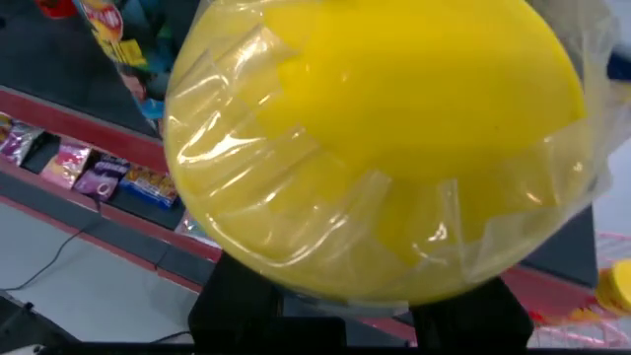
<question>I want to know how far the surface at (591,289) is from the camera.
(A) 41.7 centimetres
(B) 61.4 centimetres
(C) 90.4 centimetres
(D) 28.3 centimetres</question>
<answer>D</answer>
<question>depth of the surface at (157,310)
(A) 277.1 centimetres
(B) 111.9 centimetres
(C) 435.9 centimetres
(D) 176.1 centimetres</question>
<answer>B</answer>
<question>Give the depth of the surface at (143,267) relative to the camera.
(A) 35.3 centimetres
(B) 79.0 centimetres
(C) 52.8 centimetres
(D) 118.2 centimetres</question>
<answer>D</answer>
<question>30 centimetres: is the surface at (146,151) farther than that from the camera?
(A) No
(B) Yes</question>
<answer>B</answer>
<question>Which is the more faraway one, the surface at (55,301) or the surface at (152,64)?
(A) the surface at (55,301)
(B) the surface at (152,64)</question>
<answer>A</answer>
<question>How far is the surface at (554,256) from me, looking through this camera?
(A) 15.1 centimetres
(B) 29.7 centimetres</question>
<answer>B</answer>
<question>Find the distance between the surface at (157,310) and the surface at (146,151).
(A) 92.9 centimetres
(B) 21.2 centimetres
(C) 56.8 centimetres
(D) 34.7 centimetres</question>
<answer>A</answer>
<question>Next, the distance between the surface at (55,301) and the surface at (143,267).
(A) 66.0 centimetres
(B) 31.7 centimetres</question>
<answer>B</answer>
